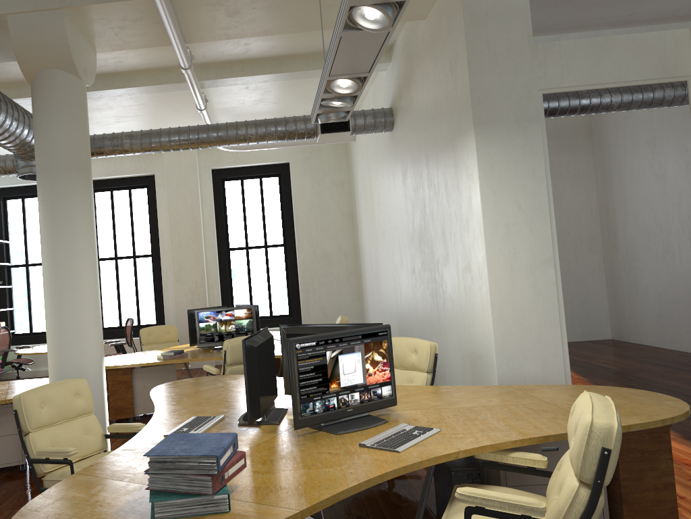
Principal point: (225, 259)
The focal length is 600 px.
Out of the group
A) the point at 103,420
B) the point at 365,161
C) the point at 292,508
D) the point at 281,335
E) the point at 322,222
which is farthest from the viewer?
the point at 322,222

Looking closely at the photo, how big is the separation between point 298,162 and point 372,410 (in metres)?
8.85

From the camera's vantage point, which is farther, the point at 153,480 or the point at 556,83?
the point at 556,83

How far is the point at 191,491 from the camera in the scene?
2.34 m

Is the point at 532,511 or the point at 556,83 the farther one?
the point at 556,83

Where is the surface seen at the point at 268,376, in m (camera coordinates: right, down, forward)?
(0.28, 0.76, 3.91)

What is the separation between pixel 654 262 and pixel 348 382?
9.18 meters

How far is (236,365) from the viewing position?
658cm

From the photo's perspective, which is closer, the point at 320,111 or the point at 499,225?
the point at 320,111

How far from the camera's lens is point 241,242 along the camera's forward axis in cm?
1958

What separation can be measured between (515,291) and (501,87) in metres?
1.69

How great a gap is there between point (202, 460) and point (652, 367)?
28.3 feet

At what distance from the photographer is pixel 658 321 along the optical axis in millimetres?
10029

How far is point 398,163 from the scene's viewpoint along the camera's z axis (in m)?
7.72

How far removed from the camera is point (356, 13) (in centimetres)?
298

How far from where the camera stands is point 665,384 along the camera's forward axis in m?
7.24

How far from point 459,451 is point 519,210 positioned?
2763 mm

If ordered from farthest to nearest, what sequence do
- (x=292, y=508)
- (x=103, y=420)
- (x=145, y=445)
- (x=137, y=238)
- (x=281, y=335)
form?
(x=137, y=238)
(x=103, y=420)
(x=281, y=335)
(x=145, y=445)
(x=292, y=508)

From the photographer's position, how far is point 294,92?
916 cm

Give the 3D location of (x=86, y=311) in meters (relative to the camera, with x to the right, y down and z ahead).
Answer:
(-1.28, 0.48, 5.50)

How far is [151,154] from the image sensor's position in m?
12.2

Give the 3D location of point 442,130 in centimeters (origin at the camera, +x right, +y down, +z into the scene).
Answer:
(210, -126, 581)

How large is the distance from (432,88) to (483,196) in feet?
5.27
